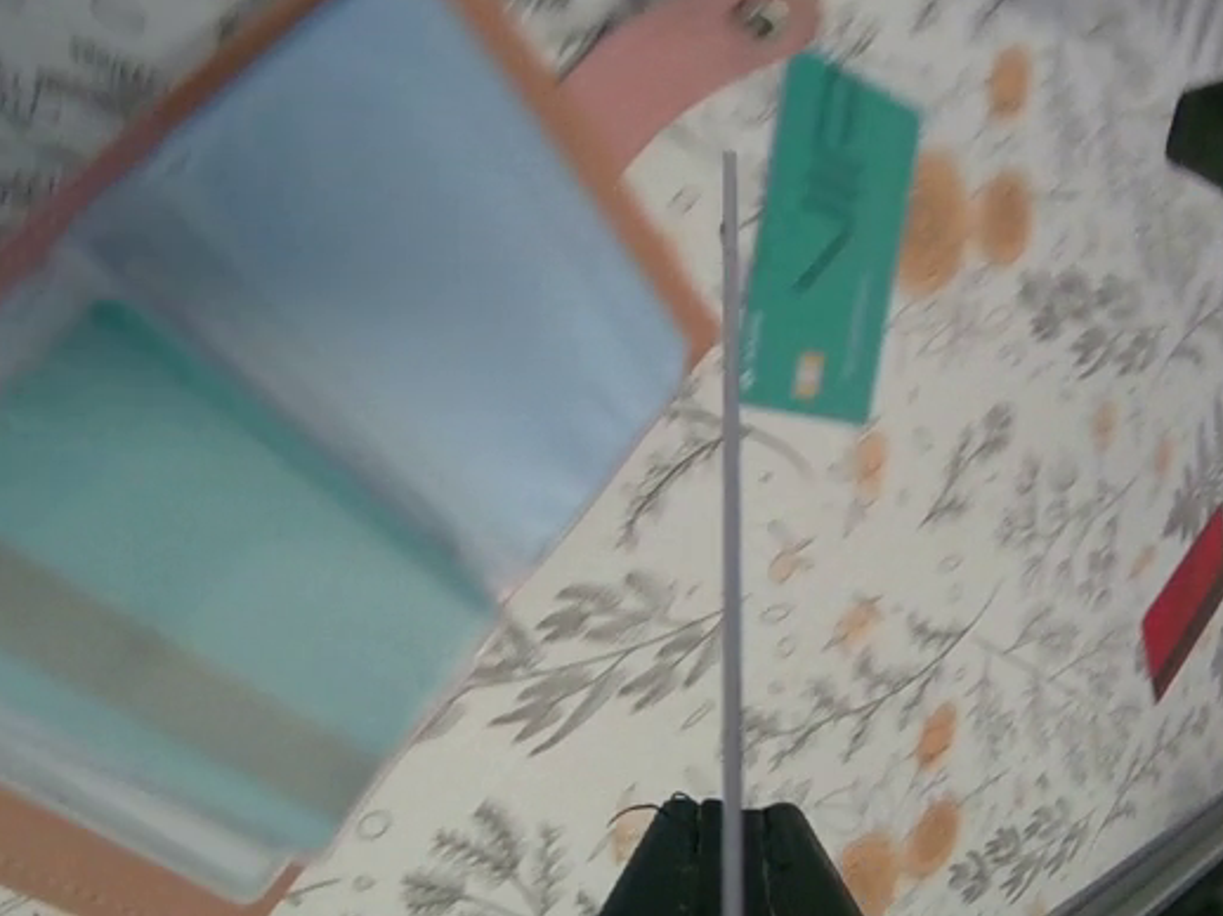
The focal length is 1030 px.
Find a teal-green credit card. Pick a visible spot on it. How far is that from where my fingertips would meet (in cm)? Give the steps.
Where the fingertips would meet: pixel (734, 855), depth ≈ 9.5 cm
Teal-green credit card: pixel (846, 135), depth ≈ 25.4 cm
Ahead = object depth - fingertip depth = 25.4 - 9.5 = 15.9 cm
Right of the fingertips ≈ 3.1 cm
Down from the fingertips ≈ -12.1 cm
Total distance = √(ahead² + right² + down²) = √(15.9² + 3.1² + (-12.1)²) = 20.2 cm
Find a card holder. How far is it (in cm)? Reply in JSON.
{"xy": [123, 553], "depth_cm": 14.9}
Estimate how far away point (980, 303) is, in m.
0.31
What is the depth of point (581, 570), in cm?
22.2
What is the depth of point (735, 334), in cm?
24.0
